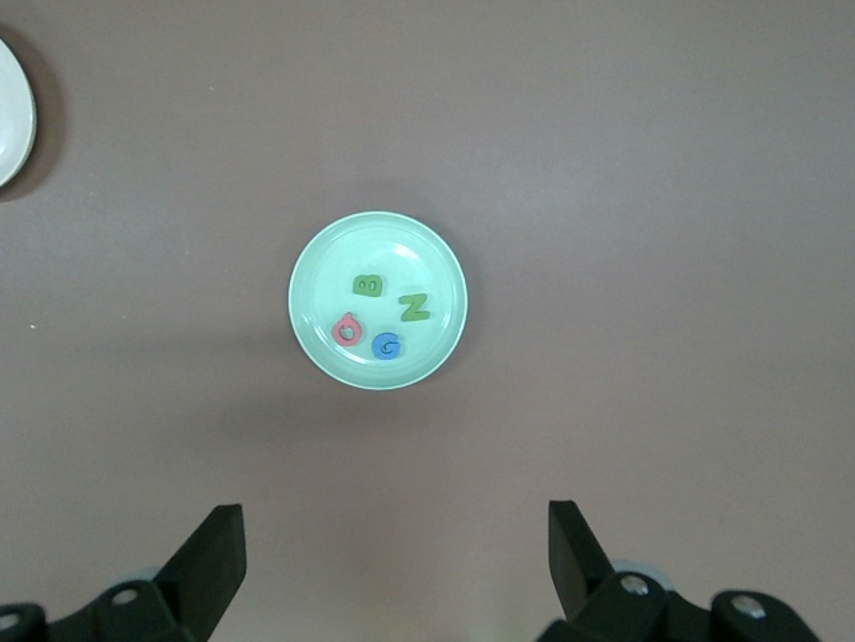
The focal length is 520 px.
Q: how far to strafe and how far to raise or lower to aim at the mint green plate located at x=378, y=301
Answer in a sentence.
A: Move the gripper 4.5 centimeters left and 3.4 centimeters up.
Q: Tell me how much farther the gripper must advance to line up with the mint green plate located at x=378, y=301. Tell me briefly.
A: 43.9 centimeters.
